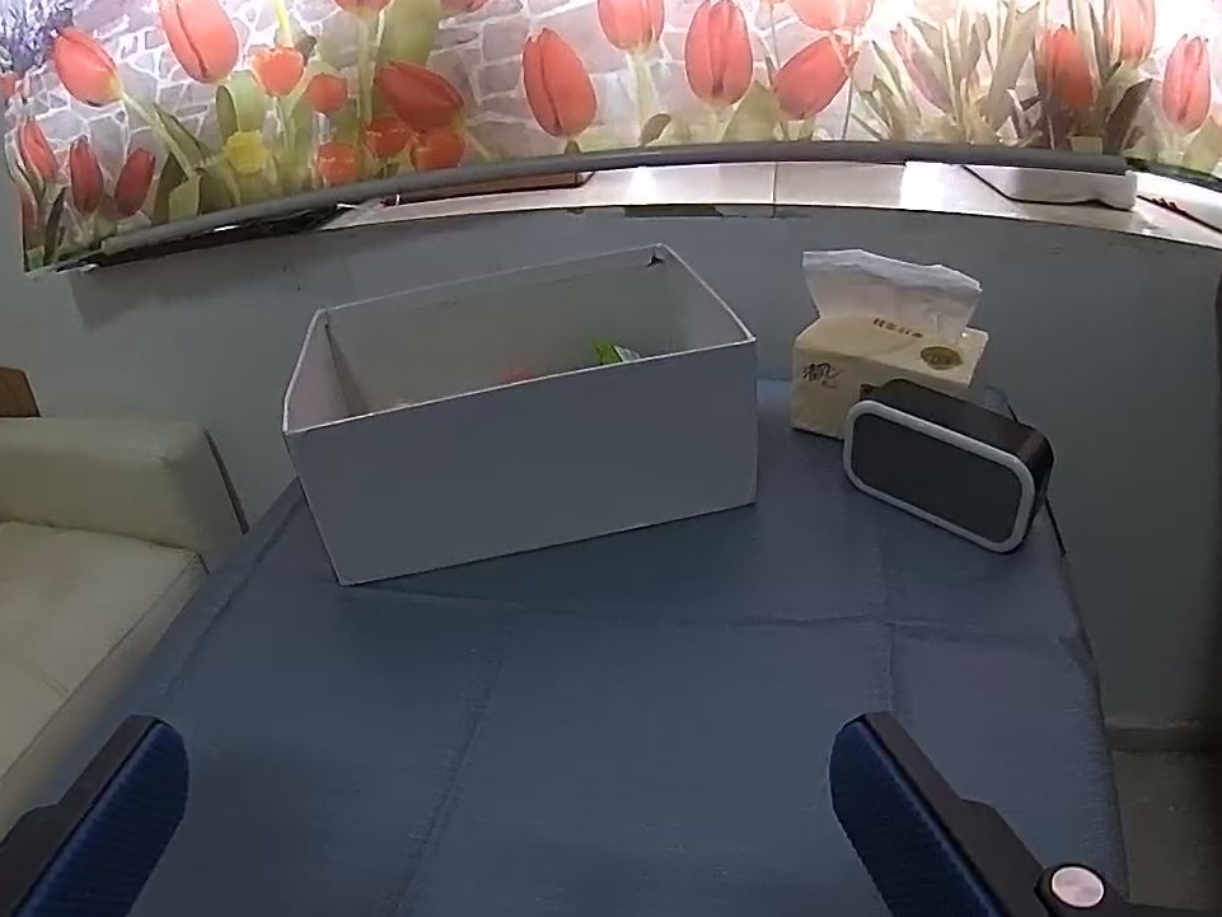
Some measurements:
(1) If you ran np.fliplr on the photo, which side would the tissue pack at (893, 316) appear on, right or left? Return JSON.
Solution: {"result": "left"}
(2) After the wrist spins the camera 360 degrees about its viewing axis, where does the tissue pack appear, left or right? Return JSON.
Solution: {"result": "right"}
